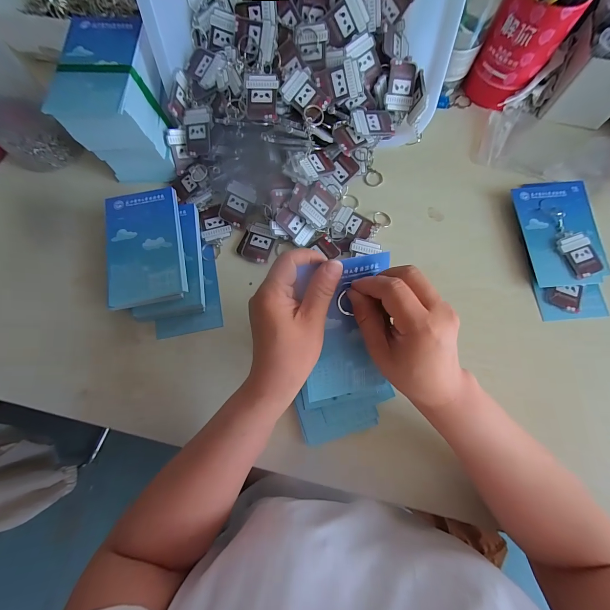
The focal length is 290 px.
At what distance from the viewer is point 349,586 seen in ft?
0.61

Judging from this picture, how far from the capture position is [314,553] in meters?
0.20

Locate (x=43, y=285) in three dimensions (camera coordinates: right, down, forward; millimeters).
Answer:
(-279, -20, 314)

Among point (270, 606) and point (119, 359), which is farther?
point (119, 359)

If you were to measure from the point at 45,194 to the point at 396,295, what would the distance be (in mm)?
490

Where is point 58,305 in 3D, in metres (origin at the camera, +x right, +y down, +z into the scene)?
(-0.282, 0.001, 0.337)

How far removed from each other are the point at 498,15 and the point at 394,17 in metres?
0.13

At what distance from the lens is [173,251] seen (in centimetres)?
33.5

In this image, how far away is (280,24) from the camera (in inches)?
13.58

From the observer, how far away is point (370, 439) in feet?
1.06

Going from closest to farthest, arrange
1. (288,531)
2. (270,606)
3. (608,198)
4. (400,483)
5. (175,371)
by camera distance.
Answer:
(270,606)
(288,531)
(400,483)
(175,371)
(608,198)

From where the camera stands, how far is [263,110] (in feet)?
1.15

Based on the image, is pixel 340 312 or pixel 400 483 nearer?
pixel 340 312

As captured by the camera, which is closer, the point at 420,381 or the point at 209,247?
the point at 420,381

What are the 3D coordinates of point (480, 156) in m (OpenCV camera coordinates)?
(0.244, -0.207, 0.410)

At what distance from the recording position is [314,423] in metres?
0.31

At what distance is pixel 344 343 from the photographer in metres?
0.26

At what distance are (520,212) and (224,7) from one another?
0.43 metres

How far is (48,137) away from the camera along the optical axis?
37.8 centimetres

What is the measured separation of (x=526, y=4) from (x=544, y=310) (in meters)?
0.35

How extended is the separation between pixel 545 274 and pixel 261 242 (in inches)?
13.54

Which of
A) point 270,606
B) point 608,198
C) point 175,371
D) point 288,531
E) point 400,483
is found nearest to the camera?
point 270,606

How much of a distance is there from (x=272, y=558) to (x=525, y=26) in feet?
1.92
